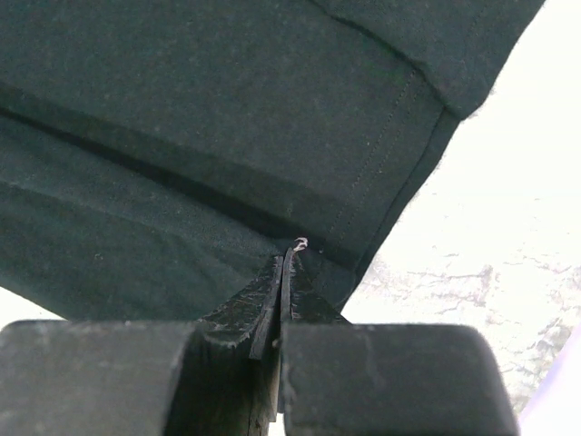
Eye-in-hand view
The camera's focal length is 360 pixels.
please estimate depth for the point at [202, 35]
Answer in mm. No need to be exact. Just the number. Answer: 161
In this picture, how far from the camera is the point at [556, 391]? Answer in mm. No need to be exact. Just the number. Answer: 204
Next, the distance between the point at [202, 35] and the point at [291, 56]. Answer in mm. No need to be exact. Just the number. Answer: 41
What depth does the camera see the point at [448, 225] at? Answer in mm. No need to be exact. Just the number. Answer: 183
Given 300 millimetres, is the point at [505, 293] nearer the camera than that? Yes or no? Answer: Yes.
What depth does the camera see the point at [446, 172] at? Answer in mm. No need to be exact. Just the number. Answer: 176
